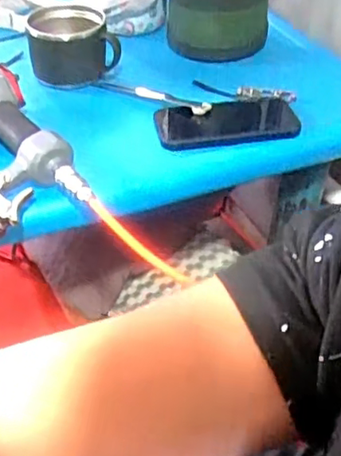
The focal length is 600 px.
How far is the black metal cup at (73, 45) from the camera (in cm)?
83.6
